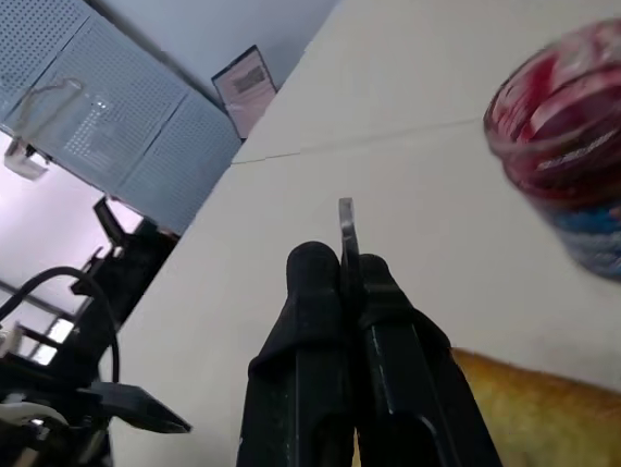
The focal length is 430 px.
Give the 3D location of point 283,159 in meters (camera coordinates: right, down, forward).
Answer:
(-0.033, -0.090, 0.533)

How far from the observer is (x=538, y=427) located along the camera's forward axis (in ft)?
0.468

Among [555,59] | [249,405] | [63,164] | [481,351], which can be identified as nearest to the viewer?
[249,405]

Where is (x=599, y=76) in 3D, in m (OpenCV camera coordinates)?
(0.089, -0.048, 0.136)

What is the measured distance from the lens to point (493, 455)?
0.057 meters

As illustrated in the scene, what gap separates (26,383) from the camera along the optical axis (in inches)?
9.01

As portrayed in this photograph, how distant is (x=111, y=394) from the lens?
213 mm

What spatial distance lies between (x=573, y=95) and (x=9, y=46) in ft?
4.823

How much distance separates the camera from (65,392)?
23.0 cm

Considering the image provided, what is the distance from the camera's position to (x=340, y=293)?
0.080m

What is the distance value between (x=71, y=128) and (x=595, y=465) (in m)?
1.470

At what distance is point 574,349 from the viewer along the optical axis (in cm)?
16.6

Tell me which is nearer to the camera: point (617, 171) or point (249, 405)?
point (249, 405)

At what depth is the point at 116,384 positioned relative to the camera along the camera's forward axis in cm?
22.0

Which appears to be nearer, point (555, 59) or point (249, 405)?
point (249, 405)

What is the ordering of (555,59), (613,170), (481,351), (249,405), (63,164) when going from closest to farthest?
(249,405) < (613,170) < (555,59) < (481,351) < (63,164)

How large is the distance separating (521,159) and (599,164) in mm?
21

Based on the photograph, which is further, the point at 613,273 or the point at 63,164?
the point at 63,164

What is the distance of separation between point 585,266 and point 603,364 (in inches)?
1.47

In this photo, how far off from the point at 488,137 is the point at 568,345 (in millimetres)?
87

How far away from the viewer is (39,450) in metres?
0.196

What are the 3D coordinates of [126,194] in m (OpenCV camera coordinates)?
(-0.600, -0.127, 1.390)

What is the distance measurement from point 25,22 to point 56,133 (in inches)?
12.04
